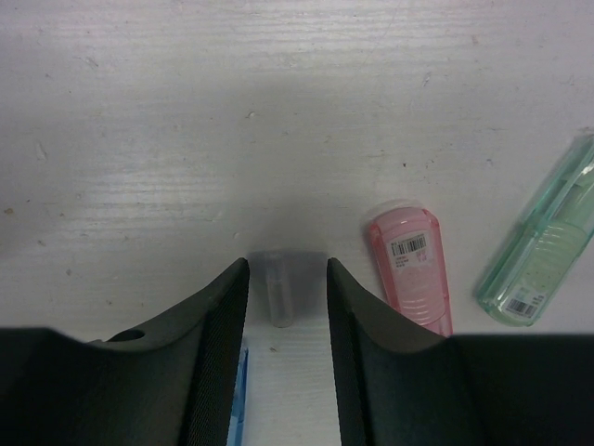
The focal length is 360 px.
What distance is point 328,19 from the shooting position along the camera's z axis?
0.404 feet

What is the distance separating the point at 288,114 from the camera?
13.3cm

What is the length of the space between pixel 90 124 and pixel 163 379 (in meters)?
0.11

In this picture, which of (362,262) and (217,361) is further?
(362,262)

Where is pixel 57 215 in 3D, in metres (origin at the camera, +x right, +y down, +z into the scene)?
(-0.097, -0.004, 0.142)

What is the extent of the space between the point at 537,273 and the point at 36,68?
0.21 m

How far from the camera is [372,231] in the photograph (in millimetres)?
145

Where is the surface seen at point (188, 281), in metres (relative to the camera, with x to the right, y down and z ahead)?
(-0.049, 0.024, 0.154)

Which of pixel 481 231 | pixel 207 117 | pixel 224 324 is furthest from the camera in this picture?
pixel 481 231

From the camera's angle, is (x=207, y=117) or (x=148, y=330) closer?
(x=148, y=330)

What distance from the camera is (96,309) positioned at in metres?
0.16

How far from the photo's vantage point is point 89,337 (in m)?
0.16

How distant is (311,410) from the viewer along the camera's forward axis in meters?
0.18

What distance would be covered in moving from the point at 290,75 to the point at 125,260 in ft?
0.33

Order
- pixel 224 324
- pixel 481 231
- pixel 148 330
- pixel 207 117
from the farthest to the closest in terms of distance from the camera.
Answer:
pixel 481 231 > pixel 207 117 > pixel 224 324 > pixel 148 330

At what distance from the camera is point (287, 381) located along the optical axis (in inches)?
6.88

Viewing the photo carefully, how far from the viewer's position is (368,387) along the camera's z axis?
68mm

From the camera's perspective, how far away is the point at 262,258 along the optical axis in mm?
152

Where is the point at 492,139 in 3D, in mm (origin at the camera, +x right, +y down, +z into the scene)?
(74, -34, 140)

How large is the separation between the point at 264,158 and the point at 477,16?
0.296 feet

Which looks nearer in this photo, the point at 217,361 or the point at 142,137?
the point at 217,361

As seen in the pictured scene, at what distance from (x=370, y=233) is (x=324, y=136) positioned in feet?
0.14

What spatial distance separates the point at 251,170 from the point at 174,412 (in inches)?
3.58
